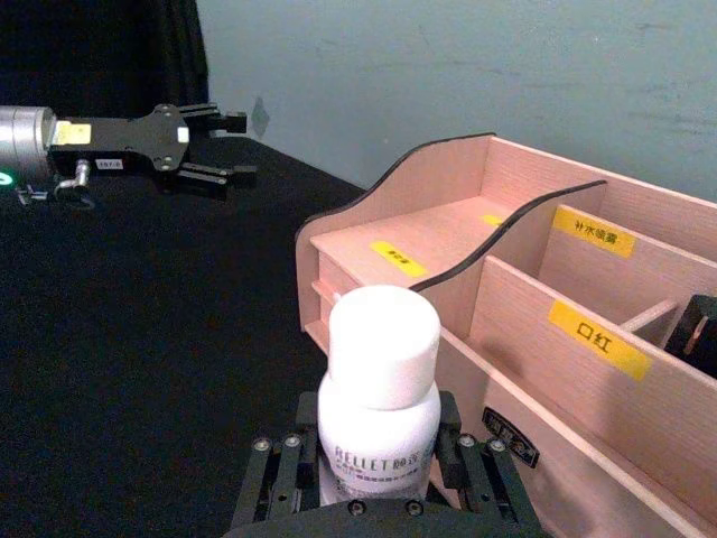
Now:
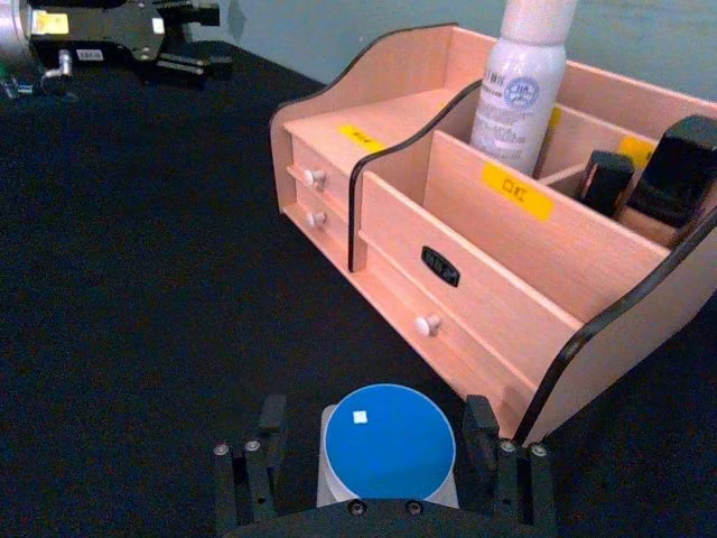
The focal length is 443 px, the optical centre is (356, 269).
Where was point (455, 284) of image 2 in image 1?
[532, 463]
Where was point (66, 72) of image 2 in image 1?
[82, 182]
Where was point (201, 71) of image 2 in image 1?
[224, 180]
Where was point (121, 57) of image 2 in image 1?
[141, 166]
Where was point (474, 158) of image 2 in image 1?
[538, 293]
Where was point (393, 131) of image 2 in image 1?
[433, 249]
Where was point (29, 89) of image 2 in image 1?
[43, 195]
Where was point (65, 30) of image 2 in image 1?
[87, 140]
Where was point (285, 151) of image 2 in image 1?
[310, 267]
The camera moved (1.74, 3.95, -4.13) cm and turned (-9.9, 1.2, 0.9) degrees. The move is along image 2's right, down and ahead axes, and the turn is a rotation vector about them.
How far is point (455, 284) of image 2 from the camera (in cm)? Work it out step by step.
Match in image 1: (532, 463)
Lens distortion: small
Without the rotation = (532, 463) rotated by (9.9, -1.2, -0.9) degrees = (514, 374)
Disparity in y = 374 - 284 = 90 px
Pixels from centre = 374 - 269 = 105 px
Depth = (focal length * move down - pixels from centre * move ahead) / disparity = (443 * 3.95 - 105 * (-4.13)) / 90 = (1749.85 - (-433.65)) / 90 = 2183.5 / 90 = 24.3 cm
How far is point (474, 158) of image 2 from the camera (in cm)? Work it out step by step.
Match in image 1: (538, 293)
Lens distortion: small
Without the rotation = (538, 293) rotated by (9.9, -1.2, -0.9) degrees = (528, 214)
Disparity in y = 214 - 158 = 56 px
Pixels from centre = 214 - 269 = -55 px
Depth = (focal length * move down - pixels from centre * move ahead) / disparity = (443 * 3.95 - (-55) * (-4.13)) / 56 = (1749.85 - 227.15) / 56 = 1522.7 / 56 = 27.2 cm
